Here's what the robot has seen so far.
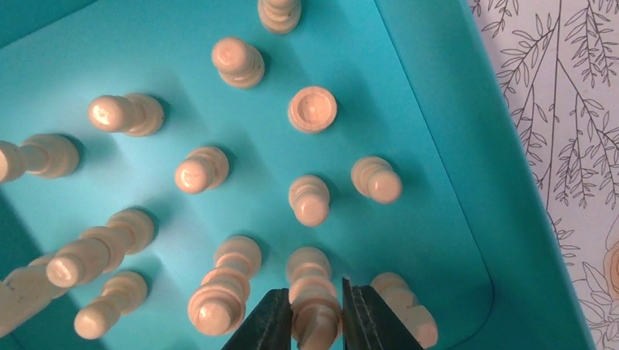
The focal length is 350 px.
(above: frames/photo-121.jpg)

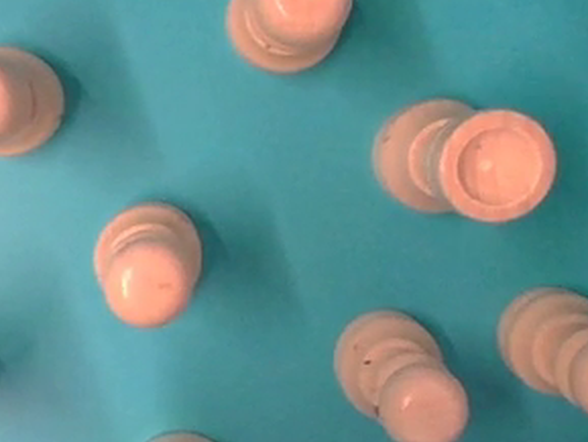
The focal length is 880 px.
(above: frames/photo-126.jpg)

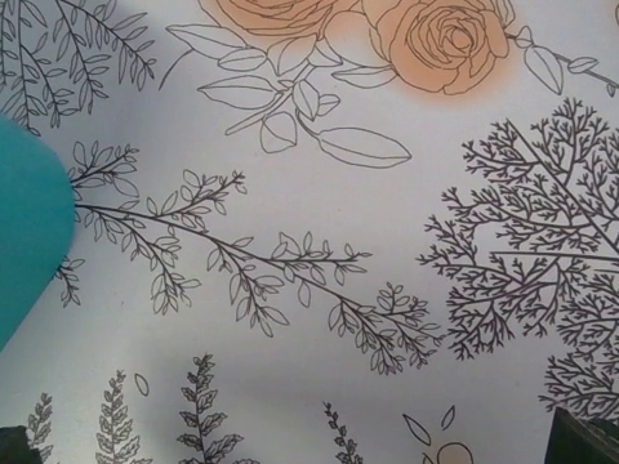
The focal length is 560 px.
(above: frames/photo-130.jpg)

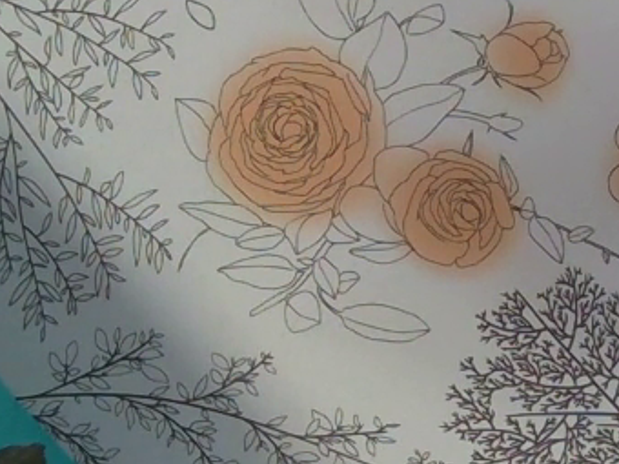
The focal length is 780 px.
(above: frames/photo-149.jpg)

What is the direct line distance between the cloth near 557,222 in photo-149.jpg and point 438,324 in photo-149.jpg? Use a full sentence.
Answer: The 3D distance between the cloth near 557,222 in photo-149.jpg and point 438,324 in photo-149.jpg comes to 36 mm.
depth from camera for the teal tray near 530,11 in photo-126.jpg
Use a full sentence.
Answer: From the lens, the teal tray near 530,11 in photo-126.jpg is about 134 mm away.
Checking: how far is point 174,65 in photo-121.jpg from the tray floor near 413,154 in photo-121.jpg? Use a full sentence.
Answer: The actual distance between point 174,65 in photo-121.jpg and the tray floor near 413,154 in photo-121.jpg is close to 95 mm.
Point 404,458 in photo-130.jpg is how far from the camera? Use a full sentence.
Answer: Point 404,458 in photo-130.jpg lies at roughly 111 mm from the camera.
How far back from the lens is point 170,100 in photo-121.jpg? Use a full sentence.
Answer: The camera depth at point 170,100 in photo-121.jpg is 127 mm.
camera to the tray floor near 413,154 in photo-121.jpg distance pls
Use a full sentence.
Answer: Looking through the camera, the tray floor near 413,154 in photo-121.jpg is about 134 mm away.
